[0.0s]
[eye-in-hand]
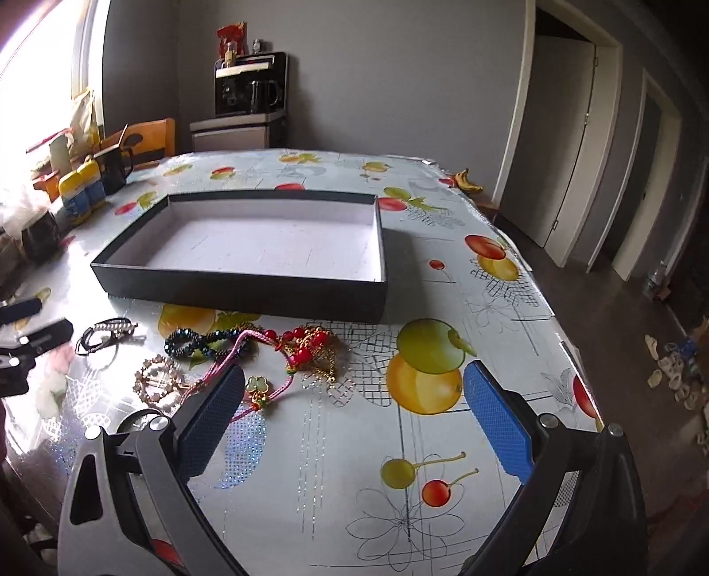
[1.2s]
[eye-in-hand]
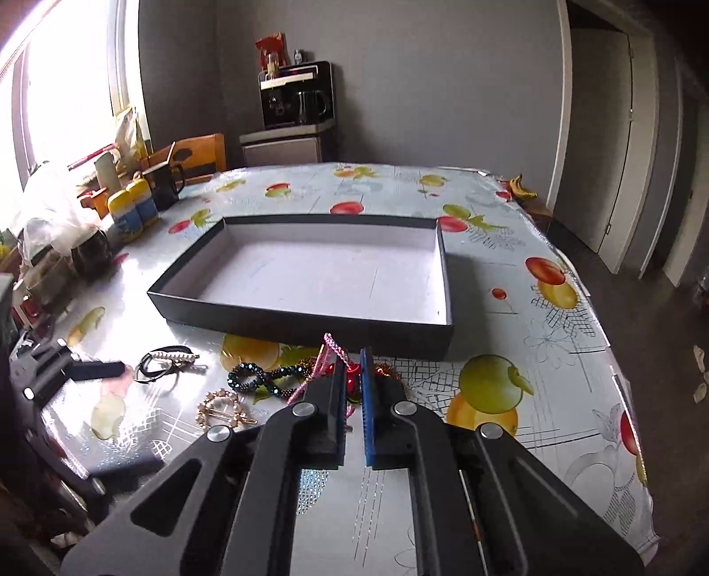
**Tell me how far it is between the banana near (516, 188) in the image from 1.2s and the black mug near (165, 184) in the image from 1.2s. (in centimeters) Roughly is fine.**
132

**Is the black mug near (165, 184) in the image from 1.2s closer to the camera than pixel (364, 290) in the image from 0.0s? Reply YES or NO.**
NO

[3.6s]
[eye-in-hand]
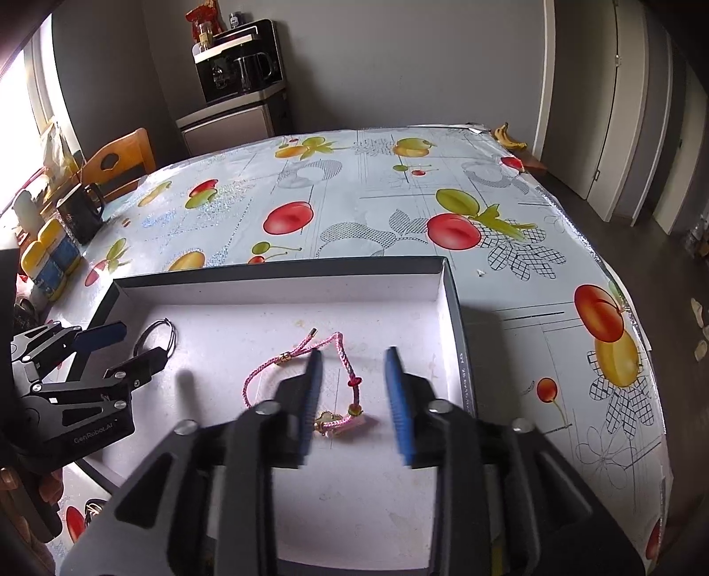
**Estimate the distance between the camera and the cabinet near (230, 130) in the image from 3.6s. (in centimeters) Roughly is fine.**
84

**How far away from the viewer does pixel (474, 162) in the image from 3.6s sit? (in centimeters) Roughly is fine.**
33

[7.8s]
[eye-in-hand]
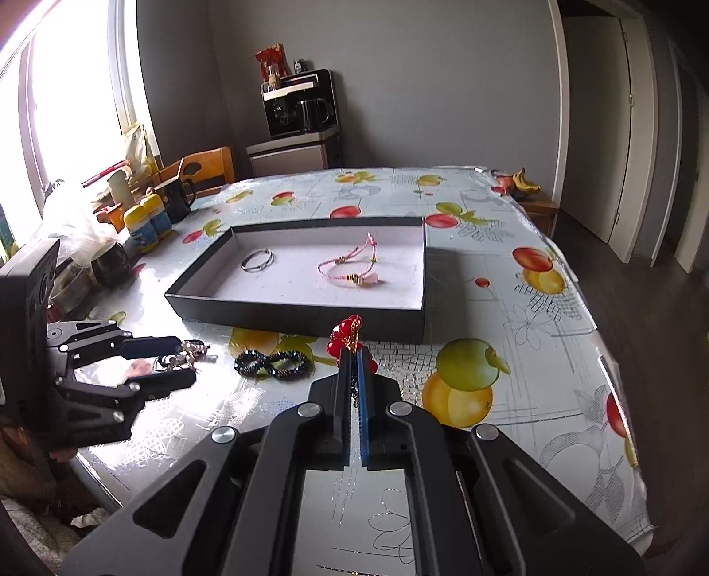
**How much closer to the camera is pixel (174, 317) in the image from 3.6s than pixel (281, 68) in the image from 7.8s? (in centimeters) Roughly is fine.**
90

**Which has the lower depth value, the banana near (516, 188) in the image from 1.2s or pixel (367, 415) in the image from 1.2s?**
pixel (367, 415) in the image from 1.2s

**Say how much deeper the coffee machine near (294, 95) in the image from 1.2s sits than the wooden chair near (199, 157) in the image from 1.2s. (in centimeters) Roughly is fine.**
36

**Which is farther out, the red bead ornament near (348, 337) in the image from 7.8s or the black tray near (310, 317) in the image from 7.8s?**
black tray

